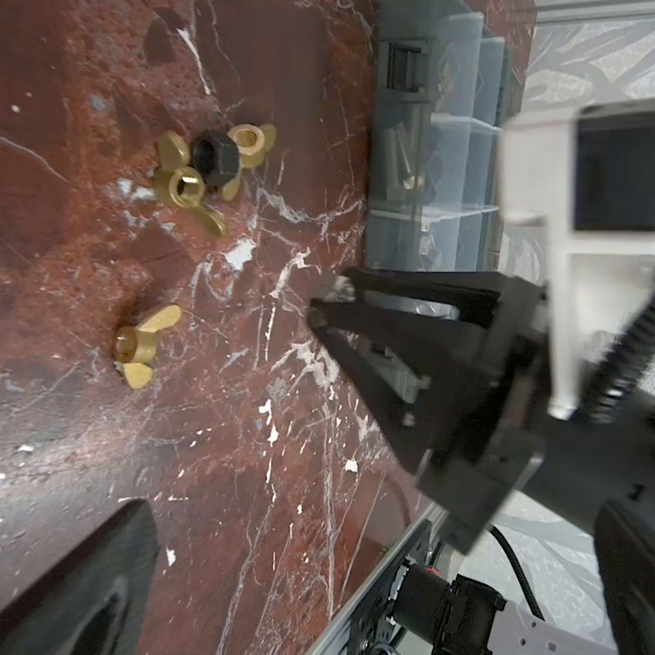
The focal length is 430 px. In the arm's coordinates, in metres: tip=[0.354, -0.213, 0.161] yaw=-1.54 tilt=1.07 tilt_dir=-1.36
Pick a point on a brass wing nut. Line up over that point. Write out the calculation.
Brass wing nut: pixel (134, 349)
Where the gripper would land: (37, 361)
Offset right in the image: about 0.029 m
Offset up in the image: about -0.005 m, after correcting for the viewing angle (in raw pixels, the point is above the landing spot)
Image right, in the arm's axes = (cos(yaw), sin(yaw)) = (cos(-1.54), sin(-1.54)) = (0.031, -1.000)
Image up, in the arm's axes = (-sin(yaw), cos(yaw)) = (1.000, 0.031)
Move = offset right * image right + offset up * image up = 0.029 * (0.031, -1.000) + (-0.005) * (1.000, 0.031) = (-0.004, -0.029) m
Target = tip + move = (0.354, -0.213) + (-0.004, -0.029) = (0.350, -0.242) m
Length of the move = sqrt((-0.004)^2 + (-0.029)^2) = 0.029 m
Lined up already (within 0.02 m)? 0.029 >= 0.02, so no
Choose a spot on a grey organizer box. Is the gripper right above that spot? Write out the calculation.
Grey organizer box: pixel (427, 42)
Where the gripper would land: (37, 361)
Offset right in the image: about 0.233 m
Offset up in the image: about 0.129 m
Image right, in the arm's axes = (cos(yaw), sin(yaw)) = (cos(-1.54), sin(-1.54)) = (0.031, -1.000)
Image up, in the arm's axes = (-sin(yaw), cos(yaw)) = (1.000, 0.031)
Move = offset right * image right + offset up * image up = 0.233 * (0.031, -1.000) + 0.129 * (1.000, 0.031) = (0.136, -0.229) m
Target = tip + move = (0.354, -0.213) + (0.136, -0.229) = (0.490, -0.442) m
Length of the move = sqrt(0.136^2 + (-0.229)^2) = 0.266 m
Lined up (within 0.02 m)? 0.266 >= 0.02, so no
